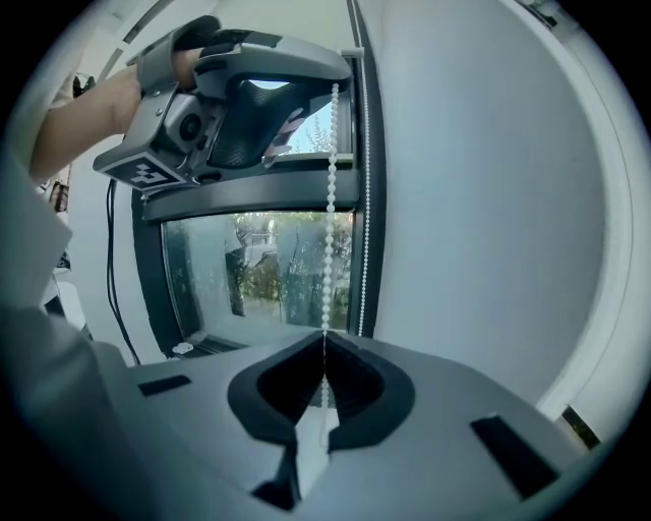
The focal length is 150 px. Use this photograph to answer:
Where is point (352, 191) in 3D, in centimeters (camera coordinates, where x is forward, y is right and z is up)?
(26.9, 4.9, 12.4)

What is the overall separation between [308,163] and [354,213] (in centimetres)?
13.1

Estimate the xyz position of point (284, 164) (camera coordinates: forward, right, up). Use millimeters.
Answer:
(263, -80, 182)

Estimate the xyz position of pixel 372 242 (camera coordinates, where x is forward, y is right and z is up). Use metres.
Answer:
(0.226, 0.071, 0.024)

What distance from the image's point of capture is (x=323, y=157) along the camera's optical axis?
0.25 m

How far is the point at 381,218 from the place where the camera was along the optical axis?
0.22 m

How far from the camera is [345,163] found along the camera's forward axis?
25.6cm

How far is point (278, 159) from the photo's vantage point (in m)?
0.26

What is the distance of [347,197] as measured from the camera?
27.2cm

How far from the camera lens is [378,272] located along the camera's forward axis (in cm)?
23.2

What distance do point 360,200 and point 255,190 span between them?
0.21 metres

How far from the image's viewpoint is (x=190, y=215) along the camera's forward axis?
0.33 metres

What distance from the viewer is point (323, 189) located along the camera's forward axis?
273 mm

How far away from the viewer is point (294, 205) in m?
0.29
